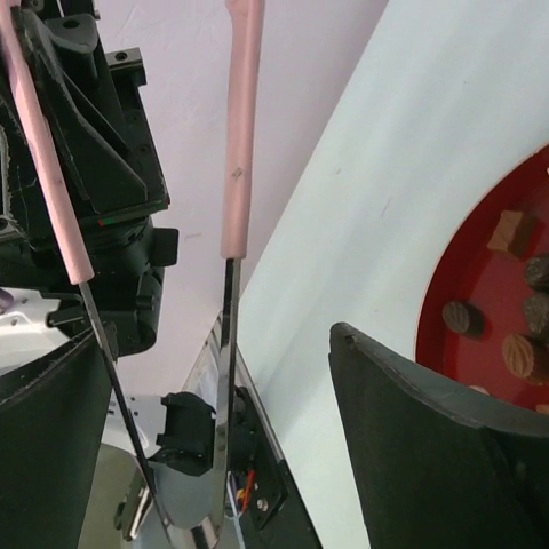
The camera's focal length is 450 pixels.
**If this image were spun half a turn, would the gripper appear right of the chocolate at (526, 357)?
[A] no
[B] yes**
[B]

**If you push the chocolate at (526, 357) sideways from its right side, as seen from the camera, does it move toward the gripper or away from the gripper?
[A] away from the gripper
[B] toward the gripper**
[B]

